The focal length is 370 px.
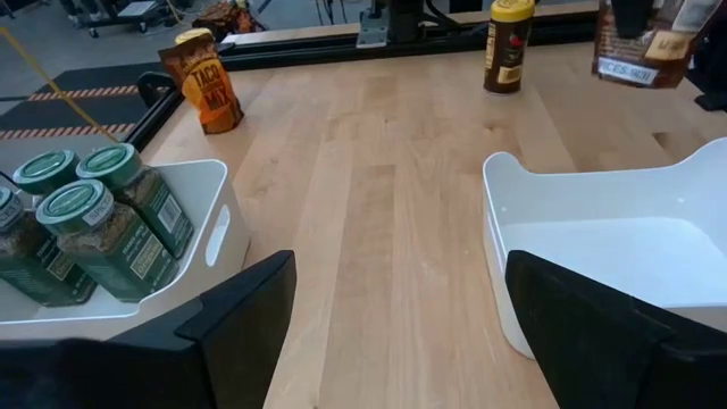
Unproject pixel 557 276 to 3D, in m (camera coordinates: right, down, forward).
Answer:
(0.045, 0.016, 0.085)

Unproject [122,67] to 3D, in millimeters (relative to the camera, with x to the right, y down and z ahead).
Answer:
(-2129, -1226, 3172)

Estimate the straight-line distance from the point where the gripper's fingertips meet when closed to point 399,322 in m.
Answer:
0.185

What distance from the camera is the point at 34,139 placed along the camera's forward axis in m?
2.447

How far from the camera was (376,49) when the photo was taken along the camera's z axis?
1.984 ft

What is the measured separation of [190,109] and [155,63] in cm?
321.2

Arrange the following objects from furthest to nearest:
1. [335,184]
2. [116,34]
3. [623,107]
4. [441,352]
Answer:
[116,34]
[623,107]
[335,184]
[441,352]

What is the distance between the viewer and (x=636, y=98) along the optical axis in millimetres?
448

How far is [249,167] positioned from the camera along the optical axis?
0.444 meters

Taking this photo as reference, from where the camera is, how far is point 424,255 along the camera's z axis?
0.323 m

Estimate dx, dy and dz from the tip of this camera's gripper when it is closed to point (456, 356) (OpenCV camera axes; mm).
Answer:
(53, 85, 149)

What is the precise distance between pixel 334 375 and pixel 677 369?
0.236 meters

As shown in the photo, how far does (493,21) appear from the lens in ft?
1.428

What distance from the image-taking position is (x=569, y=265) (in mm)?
295

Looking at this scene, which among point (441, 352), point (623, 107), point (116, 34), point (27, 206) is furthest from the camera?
point (116, 34)

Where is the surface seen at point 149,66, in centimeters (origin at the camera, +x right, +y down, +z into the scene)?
(-185.2, -121.1, 311.0)

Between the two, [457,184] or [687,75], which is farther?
[687,75]

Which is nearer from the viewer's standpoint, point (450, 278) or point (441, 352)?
point (441, 352)

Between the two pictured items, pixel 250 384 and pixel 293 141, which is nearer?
pixel 250 384

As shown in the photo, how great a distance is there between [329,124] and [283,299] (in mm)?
419

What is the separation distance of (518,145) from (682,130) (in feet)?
0.572

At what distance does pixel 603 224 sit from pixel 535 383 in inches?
6.29

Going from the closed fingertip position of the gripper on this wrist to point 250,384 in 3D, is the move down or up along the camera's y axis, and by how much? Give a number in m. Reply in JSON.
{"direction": "down", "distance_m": 0.018}

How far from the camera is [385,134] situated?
458 mm

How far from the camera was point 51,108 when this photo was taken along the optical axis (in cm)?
276.2

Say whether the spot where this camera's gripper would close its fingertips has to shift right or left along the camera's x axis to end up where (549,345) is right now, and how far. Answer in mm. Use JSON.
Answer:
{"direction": "right", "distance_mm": 33}

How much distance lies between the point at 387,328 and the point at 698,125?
410mm
